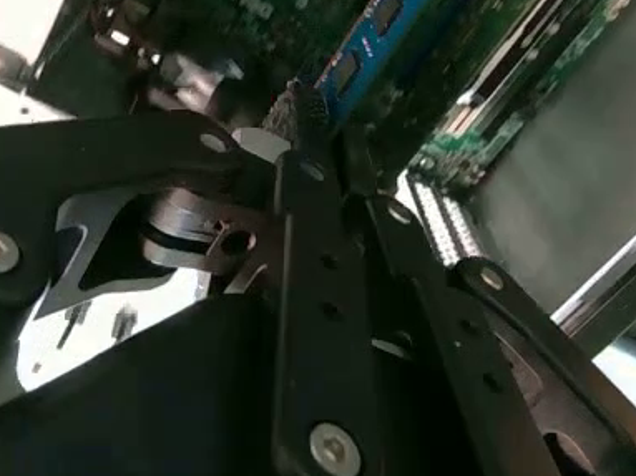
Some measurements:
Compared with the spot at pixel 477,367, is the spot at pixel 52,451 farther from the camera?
Nope.
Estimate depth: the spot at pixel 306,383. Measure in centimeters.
Around 7.4 centimetres.
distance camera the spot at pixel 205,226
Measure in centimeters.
Around 11.2 centimetres.
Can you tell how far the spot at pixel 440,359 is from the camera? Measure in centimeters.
Around 9.0 centimetres.
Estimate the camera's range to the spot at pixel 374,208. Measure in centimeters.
Around 12.7 centimetres.
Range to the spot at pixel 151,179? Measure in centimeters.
Around 10.0 centimetres.
